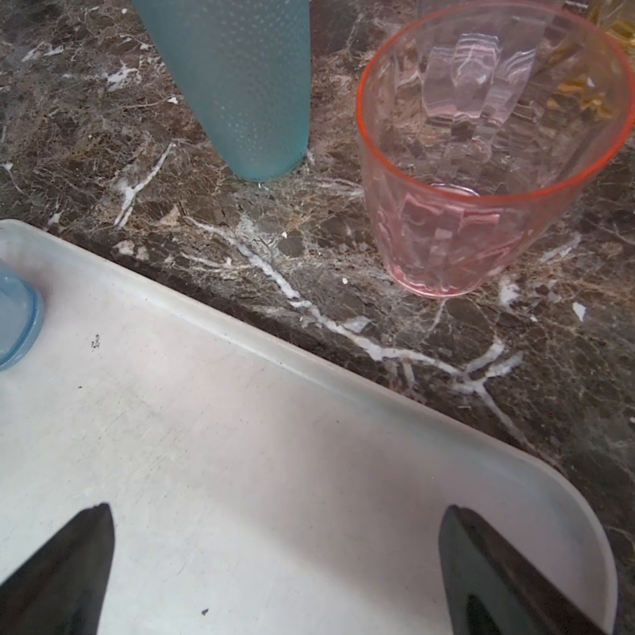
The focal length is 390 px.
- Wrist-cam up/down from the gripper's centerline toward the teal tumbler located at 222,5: up
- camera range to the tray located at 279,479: 7.1 in
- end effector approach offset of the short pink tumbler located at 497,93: 4.6 in
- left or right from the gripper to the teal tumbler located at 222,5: left
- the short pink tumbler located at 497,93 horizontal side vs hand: right
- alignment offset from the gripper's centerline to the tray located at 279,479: 0.2 in right, 2.4 in down
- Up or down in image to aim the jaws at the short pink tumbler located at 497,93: up
